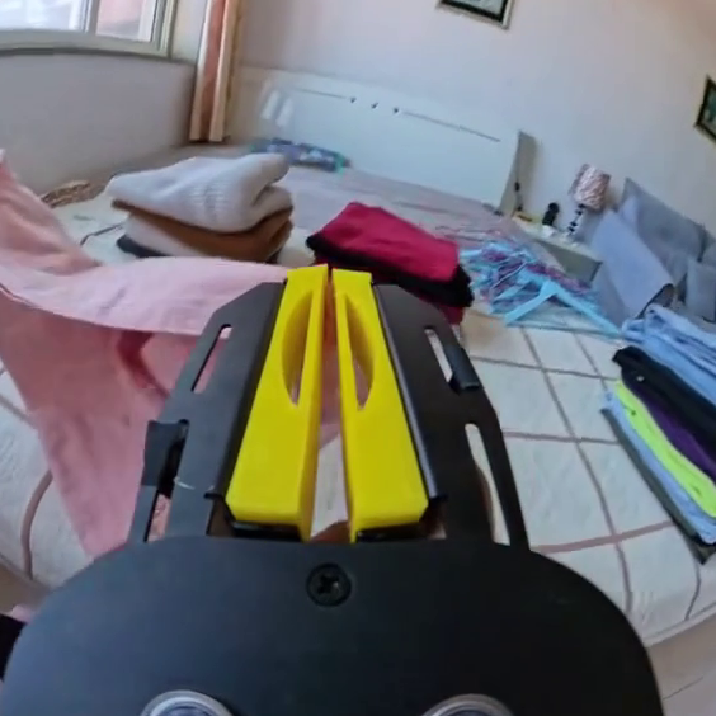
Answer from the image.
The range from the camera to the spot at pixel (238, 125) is 2.08 meters.
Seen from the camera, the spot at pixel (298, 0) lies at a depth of 1.54 meters.
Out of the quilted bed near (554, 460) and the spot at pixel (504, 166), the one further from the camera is the spot at pixel (504, 166).
